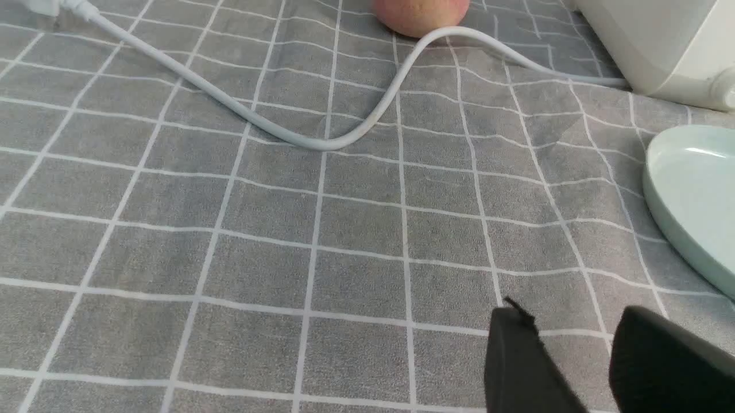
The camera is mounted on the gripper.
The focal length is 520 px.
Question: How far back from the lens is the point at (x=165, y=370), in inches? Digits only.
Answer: 7.4

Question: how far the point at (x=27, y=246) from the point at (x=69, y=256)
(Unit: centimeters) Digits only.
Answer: 1.6

